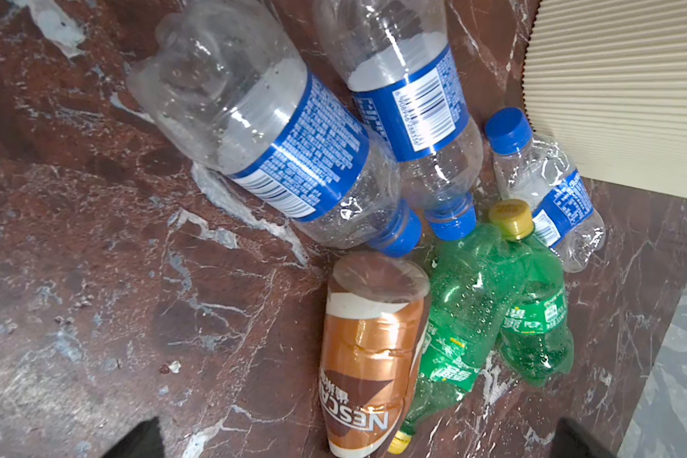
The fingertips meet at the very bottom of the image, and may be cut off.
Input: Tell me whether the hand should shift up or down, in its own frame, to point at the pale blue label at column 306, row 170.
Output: Up
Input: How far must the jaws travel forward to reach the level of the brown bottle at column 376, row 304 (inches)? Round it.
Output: 4 in
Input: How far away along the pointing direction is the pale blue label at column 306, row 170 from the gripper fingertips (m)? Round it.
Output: 0.10 m
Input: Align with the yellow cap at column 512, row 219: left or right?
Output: Right
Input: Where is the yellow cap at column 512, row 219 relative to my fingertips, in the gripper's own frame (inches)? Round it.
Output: Right: 5 in, down: 2 in and forward: 8 in
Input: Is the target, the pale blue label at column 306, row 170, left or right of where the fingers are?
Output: Left
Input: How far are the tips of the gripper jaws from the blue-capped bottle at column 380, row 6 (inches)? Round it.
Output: 6 in
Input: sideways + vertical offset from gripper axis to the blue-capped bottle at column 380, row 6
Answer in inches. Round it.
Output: Right: 1 in and up: 3 in
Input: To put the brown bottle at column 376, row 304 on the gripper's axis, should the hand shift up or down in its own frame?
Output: Down
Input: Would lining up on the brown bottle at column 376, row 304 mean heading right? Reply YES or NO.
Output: YES
